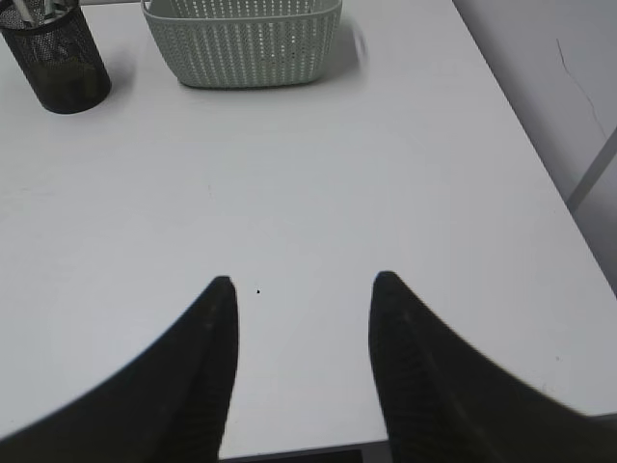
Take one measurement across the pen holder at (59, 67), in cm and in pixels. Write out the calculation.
Actual size ≈ 7.4 cm
Edges: (18, 65), (91, 35)
Size in the image = √((91 − 18)² + (65 − 35)²) = 79 px
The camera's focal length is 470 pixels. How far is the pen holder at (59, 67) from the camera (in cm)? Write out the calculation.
Distance = focal length × actual size ÷ size in the image = 470 × 7.4 ÷ 79 = 44.0 cm
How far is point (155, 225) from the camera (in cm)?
40.7
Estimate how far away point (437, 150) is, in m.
0.460
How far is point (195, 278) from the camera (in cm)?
37.5
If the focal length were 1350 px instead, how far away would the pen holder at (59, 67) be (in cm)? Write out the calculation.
Distance = focal length × actual size ÷ size in the image = 1350 × 7.4 ÷ 79 = 126.5 cm
